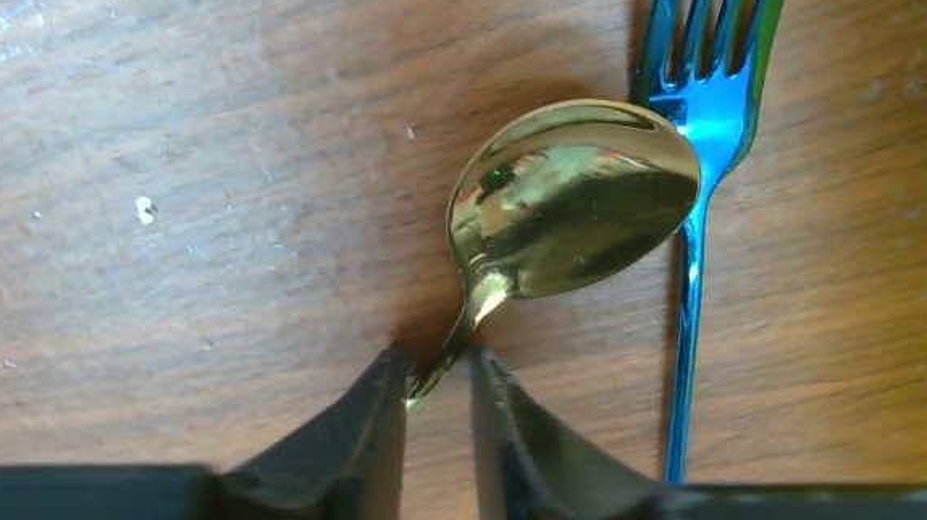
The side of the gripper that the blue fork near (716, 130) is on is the right.
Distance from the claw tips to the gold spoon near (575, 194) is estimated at 6 centimetres.
